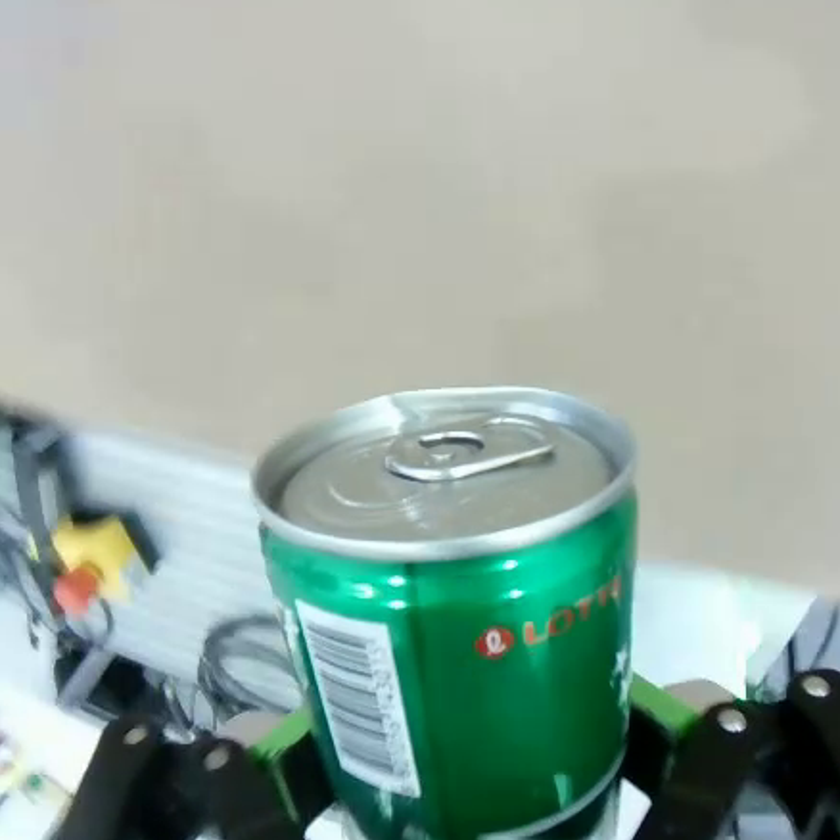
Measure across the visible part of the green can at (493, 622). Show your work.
Physical size ~ 4.6 cm
Opposite edges: (285, 630), (630, 618)
Size in pixels = sqrt((630 - 285)**2 + (630 - 618)**2) = 345 px
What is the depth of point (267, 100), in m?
0.231
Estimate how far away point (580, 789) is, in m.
0.091
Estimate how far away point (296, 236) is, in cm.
26.4
